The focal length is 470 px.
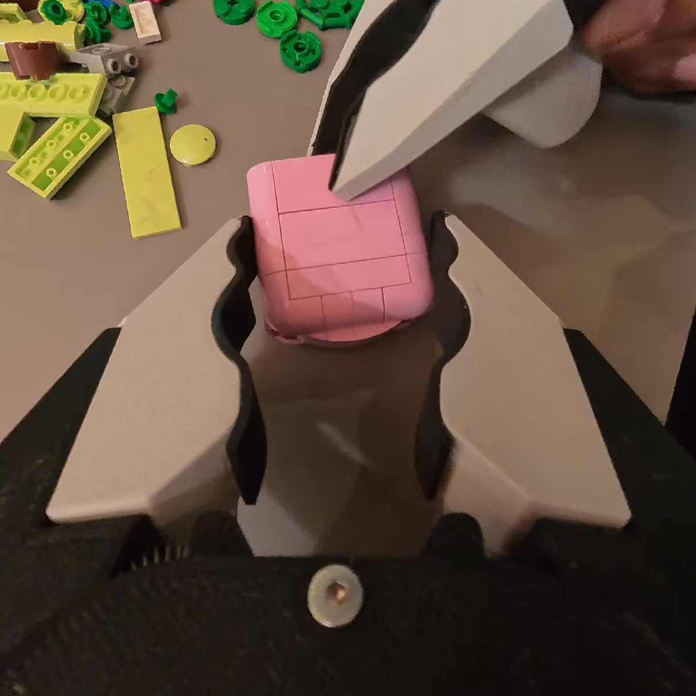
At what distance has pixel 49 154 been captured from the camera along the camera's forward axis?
149 millimetres

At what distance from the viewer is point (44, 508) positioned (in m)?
0.066

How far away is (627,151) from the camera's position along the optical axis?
168mm

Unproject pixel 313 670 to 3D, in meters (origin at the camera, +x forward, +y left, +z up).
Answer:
(0.050, 0.003, -0.030)

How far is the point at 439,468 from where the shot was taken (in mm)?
77

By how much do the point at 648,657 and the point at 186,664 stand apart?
4.5 cm

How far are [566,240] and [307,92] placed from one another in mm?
110

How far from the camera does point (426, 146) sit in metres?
0.108

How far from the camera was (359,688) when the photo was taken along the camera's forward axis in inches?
1.95

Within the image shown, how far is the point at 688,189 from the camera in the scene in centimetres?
16.8

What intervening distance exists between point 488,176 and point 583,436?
0.118 m

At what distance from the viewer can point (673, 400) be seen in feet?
0.557

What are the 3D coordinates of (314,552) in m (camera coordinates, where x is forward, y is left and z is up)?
(0.147, 0.010, -0.057)

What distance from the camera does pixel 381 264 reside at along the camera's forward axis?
0.405ft

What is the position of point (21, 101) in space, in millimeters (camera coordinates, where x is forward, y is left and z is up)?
(150, 114, 87)
